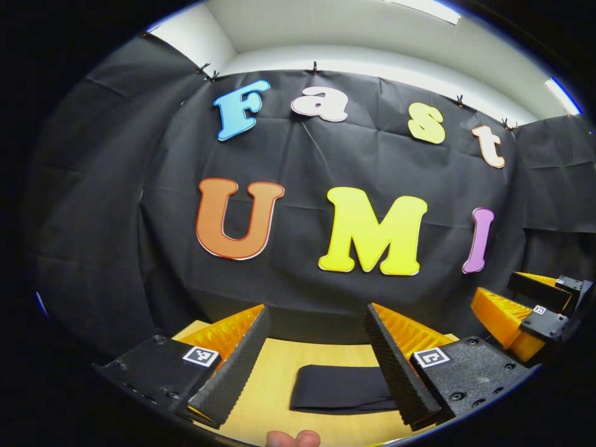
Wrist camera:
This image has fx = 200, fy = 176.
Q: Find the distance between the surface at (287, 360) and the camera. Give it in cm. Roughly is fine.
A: Around 46 cm
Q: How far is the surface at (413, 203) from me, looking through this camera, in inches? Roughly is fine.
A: Around 19 in
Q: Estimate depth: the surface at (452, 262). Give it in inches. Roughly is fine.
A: Around 18 in
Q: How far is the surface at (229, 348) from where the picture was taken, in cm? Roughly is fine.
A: Around 7 cm
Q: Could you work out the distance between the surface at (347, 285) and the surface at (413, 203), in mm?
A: Around 324 mm
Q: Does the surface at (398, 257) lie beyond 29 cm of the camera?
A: Yes
